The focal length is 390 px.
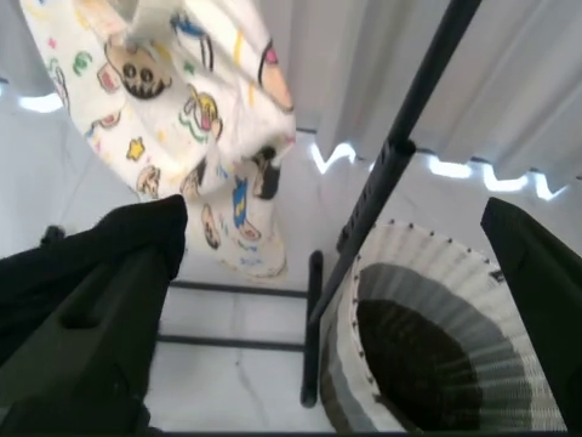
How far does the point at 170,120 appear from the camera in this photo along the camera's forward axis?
1.106ft

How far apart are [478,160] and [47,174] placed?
141.2 centimetres

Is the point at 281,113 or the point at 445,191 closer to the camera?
the point at 281,113

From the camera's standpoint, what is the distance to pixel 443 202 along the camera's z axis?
1.285 meters

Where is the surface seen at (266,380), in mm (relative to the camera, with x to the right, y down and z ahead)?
(-62, 401, 972)

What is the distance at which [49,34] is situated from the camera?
1.305ft

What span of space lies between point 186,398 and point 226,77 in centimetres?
90.9

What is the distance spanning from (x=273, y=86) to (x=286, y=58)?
0.948 meters

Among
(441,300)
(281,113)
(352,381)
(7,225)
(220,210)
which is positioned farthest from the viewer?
(7,225)

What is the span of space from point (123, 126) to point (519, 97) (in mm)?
1108

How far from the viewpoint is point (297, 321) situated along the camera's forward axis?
1.046 meters

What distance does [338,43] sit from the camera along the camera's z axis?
97.9 cm

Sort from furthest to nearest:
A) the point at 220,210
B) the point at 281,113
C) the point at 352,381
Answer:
the point at 352,381, the point at 220,210, the point at 281,113

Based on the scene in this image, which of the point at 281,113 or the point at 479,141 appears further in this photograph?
the point at 479,141

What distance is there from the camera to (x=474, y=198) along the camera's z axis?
130.7cm

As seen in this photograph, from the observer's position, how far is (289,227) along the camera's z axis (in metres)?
1.182

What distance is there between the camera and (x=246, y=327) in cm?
102.7

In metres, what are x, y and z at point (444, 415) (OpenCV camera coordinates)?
(0.363, 0.467, 0.910)

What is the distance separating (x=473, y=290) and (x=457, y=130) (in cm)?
67.2

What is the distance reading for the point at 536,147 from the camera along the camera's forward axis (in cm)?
123.6

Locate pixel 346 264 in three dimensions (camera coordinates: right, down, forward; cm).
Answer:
(9.4, 7.8, 67.3)

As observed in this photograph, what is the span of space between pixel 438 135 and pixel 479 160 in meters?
0.224

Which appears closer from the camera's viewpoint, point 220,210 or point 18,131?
point 220,210
